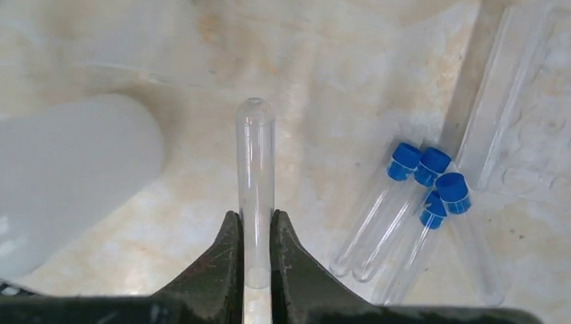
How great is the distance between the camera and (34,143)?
147 millimetres

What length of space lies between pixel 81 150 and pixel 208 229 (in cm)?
9.7

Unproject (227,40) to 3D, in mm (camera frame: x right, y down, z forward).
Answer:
(-30, -62, 201)

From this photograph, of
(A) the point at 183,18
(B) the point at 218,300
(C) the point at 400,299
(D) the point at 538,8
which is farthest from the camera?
(C) the point at 400,299

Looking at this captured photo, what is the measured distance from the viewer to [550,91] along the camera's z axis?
0.18 meters

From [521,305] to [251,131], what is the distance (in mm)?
175

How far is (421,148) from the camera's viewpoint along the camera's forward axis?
201 mm

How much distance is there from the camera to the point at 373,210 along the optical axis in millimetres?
216

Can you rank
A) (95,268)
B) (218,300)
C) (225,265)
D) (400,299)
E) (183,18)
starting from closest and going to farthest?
1. (218,300)
2. (225,265)
3. (183,18)
4. (400,299)
5. (95,268)

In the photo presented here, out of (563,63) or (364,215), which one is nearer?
(563,63)

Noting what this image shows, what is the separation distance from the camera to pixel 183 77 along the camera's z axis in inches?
8.33

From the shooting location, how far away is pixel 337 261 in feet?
0.75

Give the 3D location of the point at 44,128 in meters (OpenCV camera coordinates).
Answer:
(-0.099, -0.013, 0.158)

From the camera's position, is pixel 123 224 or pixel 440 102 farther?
pixel 123 224

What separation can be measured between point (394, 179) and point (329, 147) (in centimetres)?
3.8

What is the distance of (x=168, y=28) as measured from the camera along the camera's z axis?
8.07 inches

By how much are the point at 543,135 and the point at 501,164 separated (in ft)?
0.07

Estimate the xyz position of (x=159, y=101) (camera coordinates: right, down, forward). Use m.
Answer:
(-0.070, -0.034, 0.218)

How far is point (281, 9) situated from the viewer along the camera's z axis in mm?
192

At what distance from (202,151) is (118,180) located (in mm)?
52

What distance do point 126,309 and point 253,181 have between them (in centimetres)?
18.4

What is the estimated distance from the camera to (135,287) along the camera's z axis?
26.4 centimetres
